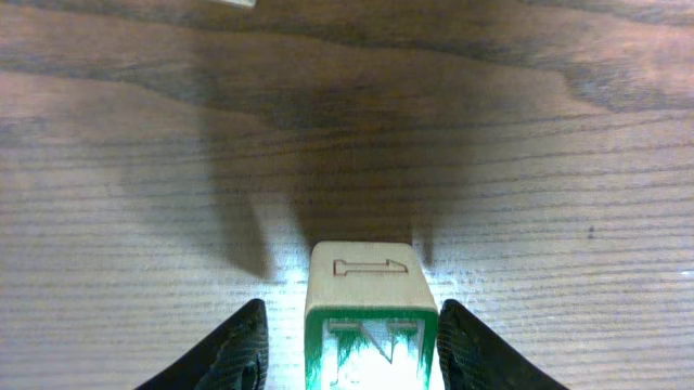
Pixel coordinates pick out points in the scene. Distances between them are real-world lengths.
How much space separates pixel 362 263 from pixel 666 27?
0.319 feet

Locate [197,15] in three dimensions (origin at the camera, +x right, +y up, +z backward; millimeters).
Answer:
(-36, 43, -83)

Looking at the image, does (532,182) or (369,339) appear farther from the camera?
(532,182)

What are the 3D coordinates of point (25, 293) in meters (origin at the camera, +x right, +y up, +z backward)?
(-0.098, -0.029, -0.105)

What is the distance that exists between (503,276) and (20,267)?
0.146 m

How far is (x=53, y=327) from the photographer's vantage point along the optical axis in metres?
0.110

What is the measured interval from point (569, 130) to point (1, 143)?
0.151m

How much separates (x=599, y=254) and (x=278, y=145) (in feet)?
0.338

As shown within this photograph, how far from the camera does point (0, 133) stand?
9.0 cm

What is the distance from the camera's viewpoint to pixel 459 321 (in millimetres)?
79

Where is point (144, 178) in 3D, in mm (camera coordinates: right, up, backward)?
(-56, 5, -95)

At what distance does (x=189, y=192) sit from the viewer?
0.319 feet

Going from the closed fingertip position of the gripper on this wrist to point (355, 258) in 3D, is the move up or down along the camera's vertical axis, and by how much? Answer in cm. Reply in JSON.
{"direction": "up", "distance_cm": 1.7}

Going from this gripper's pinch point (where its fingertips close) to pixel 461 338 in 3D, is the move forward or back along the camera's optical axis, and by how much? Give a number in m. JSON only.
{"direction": "back", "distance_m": 0.020}

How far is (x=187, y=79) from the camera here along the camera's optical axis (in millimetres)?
88

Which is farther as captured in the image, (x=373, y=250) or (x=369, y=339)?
(x=373, y=250)

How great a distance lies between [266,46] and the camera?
86 millimetres

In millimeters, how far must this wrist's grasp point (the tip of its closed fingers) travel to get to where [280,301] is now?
25

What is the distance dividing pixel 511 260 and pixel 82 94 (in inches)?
5.01

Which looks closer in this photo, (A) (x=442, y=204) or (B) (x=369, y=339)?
(B) (x=369, y=339)

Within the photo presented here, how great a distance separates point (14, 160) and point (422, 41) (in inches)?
4.35

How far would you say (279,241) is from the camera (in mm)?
103

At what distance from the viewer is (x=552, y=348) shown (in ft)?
0.396

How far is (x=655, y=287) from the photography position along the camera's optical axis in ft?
0.374

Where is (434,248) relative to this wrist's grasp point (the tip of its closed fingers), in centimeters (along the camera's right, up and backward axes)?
(2.6, 1.8, -1.1)
